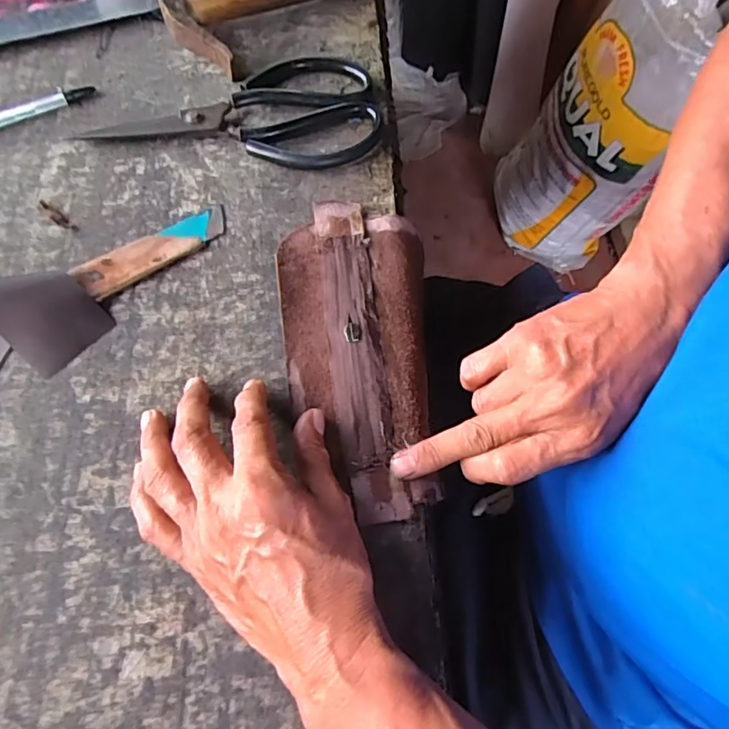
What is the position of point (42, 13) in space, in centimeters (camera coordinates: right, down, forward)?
(-25.4, -27.6, 43.1)

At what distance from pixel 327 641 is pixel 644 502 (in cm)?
17.3

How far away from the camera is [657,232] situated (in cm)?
29.6

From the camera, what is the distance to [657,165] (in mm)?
1004

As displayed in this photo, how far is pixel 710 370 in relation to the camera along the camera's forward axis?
0.858 ft

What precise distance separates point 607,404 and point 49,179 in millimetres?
385

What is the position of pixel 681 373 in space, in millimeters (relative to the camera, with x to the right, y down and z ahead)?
(158, 4, 272)

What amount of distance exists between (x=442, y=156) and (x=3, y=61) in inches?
46.47

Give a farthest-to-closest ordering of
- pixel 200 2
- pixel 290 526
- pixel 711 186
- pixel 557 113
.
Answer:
pixel 557 113 → pixel 200 2 → pixel 711 186 → pixel 290 526

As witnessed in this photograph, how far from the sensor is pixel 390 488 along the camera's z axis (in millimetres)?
303

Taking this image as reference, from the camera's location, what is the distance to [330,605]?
0.766 ft

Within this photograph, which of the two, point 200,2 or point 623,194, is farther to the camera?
point 623,194

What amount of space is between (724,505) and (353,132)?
1.097 ft

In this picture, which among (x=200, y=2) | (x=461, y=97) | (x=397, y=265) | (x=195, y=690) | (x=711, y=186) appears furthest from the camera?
(x=461, y=97)

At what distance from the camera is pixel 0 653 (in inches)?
10.47

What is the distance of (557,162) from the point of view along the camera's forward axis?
1105mm

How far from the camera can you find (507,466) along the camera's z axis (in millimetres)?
276

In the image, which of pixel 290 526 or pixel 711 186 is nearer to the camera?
pixel 290 526

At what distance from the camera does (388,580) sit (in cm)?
28.9

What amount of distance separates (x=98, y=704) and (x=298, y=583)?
0.122 meters

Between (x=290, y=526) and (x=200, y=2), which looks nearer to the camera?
(x=290, y=526)

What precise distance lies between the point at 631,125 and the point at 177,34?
2.637 feet

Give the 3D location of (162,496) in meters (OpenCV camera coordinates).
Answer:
(-0.098, 0.064, 0.266)
